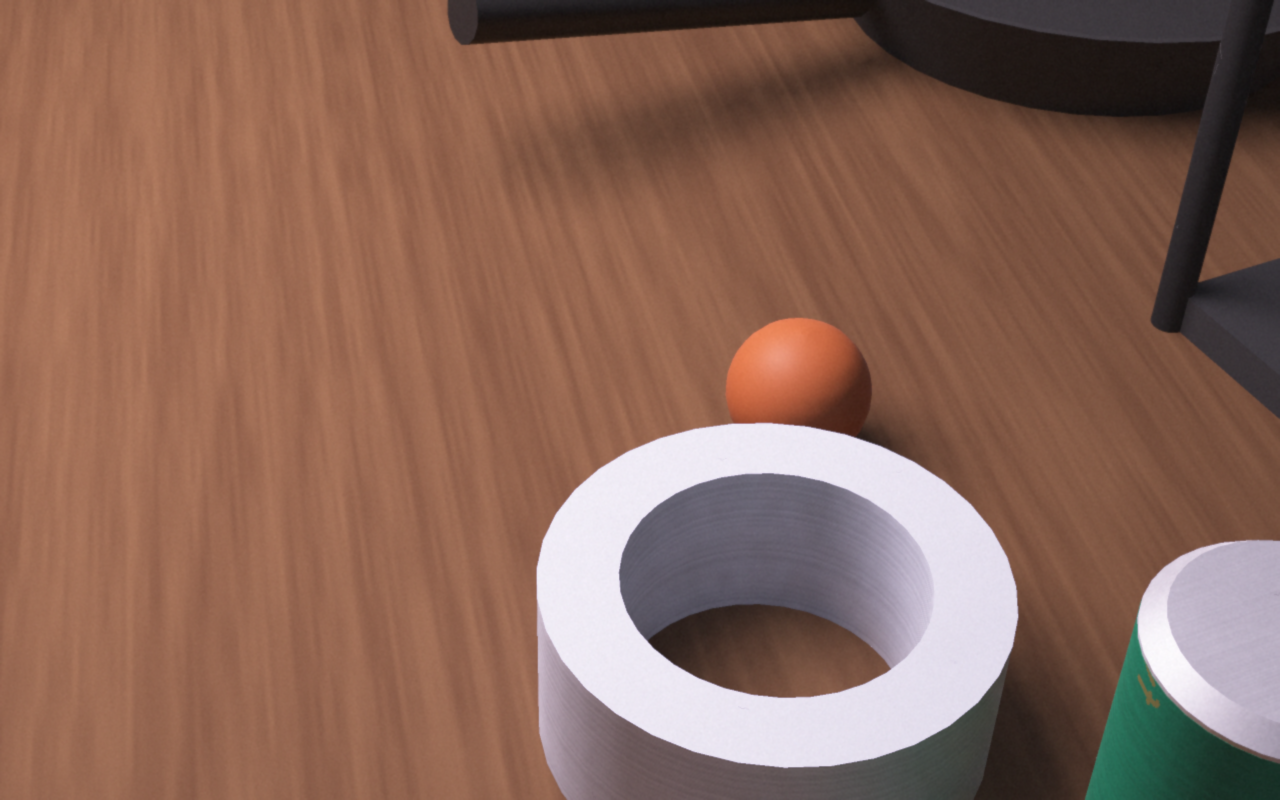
distance the ball at [800, 378] and the point at [627, 498]
A: 6.2 inches
B: 8.7 inches
C: 4.4 inches
D: 3.2 inches
=> D
Which is closer to the camera if you compare the ball at [800, 378] and the point at [1235, 639]?
A: the point at [1235, 639]
B: the ball at [800, 378]
=> A
Any idea how far the point at [1235, 639] is from the point at [1057, 0]?
A: 13.2 inches
B: 20.1 inches
=> B
